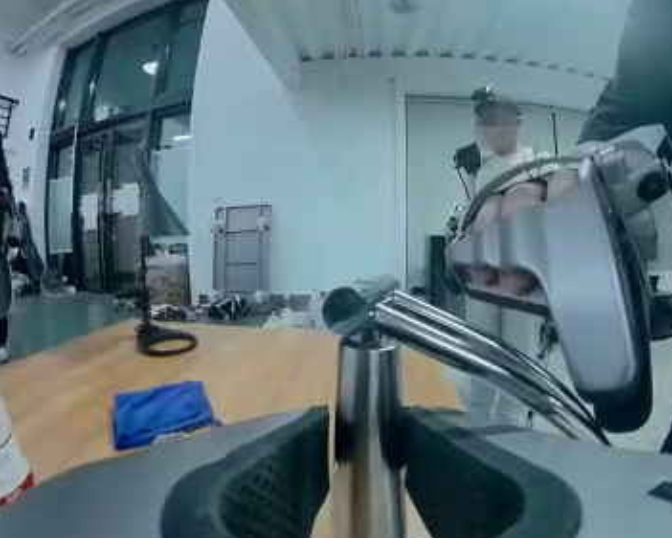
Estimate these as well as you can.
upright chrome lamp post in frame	Yep.
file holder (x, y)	Not in frame.
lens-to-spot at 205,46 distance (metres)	2.78
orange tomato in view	Nope.
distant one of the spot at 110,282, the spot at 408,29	spot at 110,282
